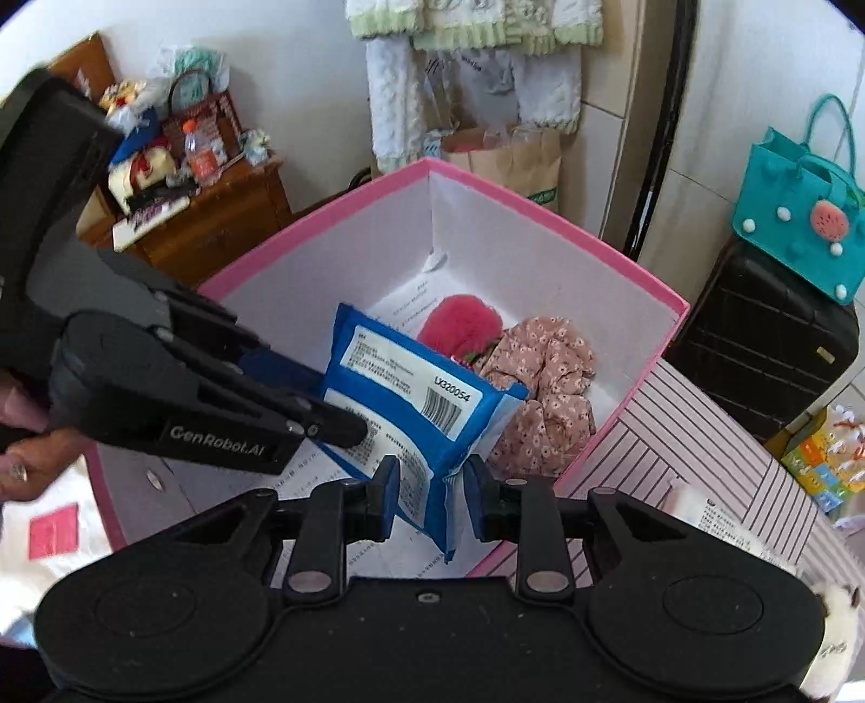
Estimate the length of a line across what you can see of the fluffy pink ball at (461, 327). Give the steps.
True size ≈ 4.9 cm
Endpoints: (432, 309), (493, 347)
Apparent size = √((493 − 432)² + (347 − 309)²) = 72 px
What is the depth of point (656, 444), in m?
0.248
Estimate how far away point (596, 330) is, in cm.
24.1
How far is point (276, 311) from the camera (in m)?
0.256
